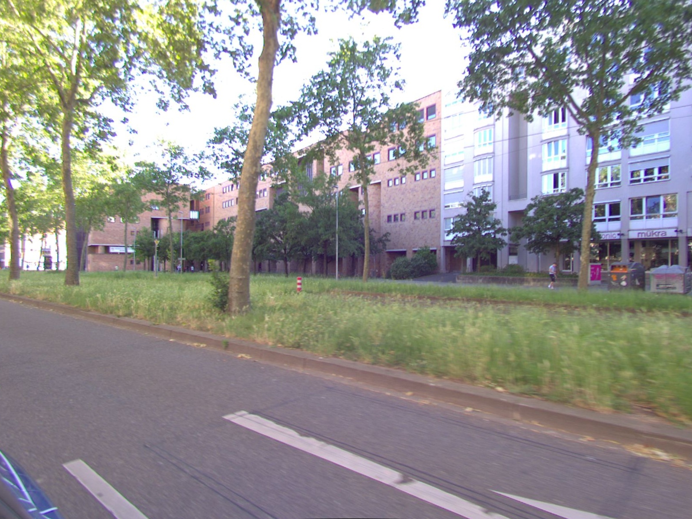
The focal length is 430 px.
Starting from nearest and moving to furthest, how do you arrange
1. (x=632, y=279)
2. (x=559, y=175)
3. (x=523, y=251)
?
(x=632, y=279)
(x=559, y=175)
(x=523, y=251)

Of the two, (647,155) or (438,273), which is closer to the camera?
(647,155)

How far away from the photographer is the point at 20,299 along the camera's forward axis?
1731cm

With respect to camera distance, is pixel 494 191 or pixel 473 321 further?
pixel 494 191

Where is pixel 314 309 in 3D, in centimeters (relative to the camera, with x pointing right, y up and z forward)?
(-74, -114, 1016)

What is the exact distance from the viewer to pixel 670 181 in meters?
29.8

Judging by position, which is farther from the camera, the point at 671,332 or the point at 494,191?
the point at 494,191

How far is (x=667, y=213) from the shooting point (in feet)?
98.4

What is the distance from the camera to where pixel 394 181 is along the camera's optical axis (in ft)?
175

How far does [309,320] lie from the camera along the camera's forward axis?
8.82m

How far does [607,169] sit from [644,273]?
14709 mm

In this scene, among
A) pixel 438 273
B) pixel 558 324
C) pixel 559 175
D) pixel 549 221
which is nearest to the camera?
pixel 558 324

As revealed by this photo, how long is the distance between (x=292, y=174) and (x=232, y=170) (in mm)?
4505

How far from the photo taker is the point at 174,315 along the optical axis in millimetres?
10402

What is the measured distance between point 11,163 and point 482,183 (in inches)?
1519

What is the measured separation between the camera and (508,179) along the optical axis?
40.5 metres

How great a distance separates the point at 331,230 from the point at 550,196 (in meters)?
19.1

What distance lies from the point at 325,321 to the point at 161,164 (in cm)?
3732

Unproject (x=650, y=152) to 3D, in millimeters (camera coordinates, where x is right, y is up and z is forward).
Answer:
(22176, 7592, 30865)

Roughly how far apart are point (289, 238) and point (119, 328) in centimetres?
3271

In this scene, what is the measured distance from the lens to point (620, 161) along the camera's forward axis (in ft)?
106

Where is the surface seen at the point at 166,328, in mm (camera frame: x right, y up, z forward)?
(-3758, -1393, 9145)

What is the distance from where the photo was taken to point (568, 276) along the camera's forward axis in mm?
31775
